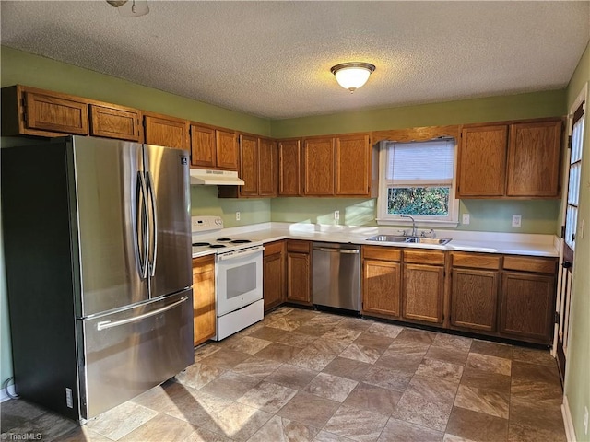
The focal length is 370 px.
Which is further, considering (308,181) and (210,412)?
(308,181)

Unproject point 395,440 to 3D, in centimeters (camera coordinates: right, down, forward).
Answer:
(58, 127, 217)

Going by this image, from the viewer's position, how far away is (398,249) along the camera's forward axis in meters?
3.89

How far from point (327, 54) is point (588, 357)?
235 centimetres

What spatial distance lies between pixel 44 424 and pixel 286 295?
2721 millimetres

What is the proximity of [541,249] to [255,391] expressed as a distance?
9.29 feet

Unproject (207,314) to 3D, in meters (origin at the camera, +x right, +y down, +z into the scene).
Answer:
(-0.79, 0.85, 3.41)

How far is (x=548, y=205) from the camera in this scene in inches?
145

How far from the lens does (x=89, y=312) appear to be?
2.25 metres

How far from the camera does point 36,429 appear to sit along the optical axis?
2279mm

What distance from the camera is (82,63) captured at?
2854mm

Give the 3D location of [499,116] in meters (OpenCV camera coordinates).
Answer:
(2.09, -1.07, 3.84)

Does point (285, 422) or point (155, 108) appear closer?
point (285, 422)

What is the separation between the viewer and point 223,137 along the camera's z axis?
13.1 ft

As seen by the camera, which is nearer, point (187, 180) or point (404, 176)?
point (187, 180)

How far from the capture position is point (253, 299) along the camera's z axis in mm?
3984

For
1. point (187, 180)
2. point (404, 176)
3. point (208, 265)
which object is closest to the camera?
point (187, 180)

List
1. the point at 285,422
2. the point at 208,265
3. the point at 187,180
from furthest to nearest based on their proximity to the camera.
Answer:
the point at 208,265
the point at 187,180
the point at 285,422

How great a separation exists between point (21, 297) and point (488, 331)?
384 cm

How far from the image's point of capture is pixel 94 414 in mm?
2314

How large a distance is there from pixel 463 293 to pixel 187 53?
3192 millimetres

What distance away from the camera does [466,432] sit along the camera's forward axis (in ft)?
7.33

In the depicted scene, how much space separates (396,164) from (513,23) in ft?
7.84
